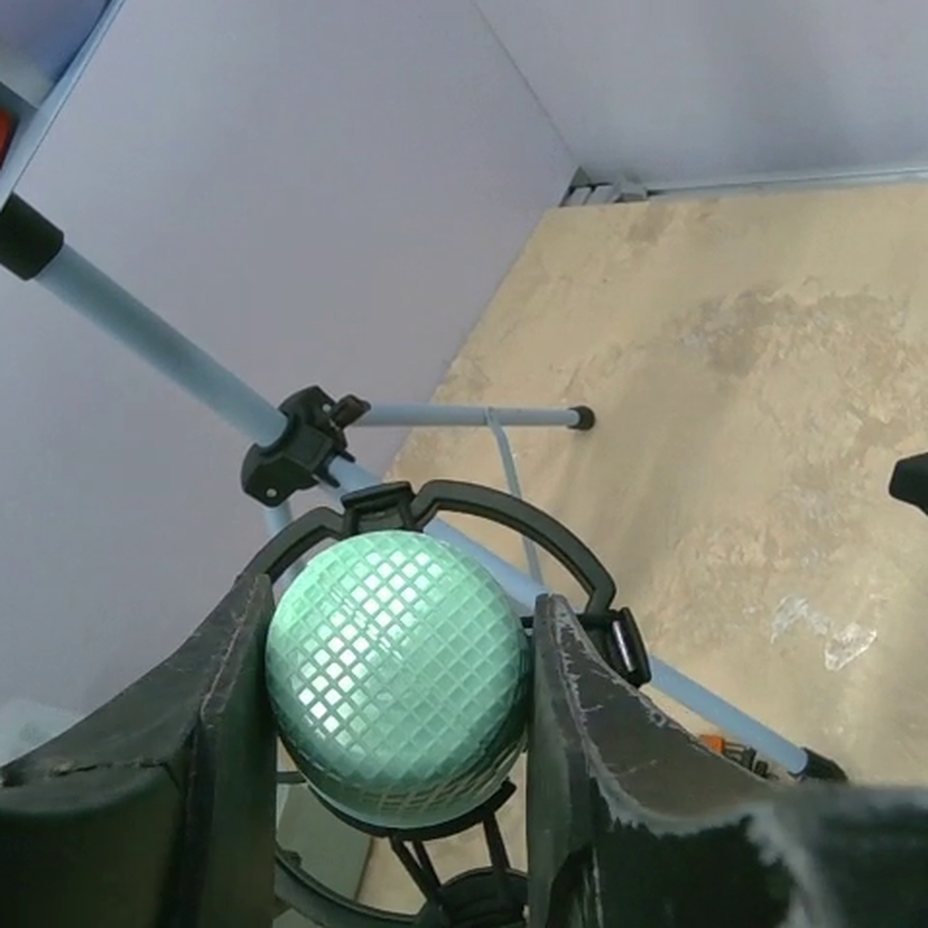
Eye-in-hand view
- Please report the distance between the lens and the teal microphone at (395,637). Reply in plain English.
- Estimated at 4.2 in.
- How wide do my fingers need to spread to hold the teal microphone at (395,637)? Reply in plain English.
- It measures about 1.2 in.
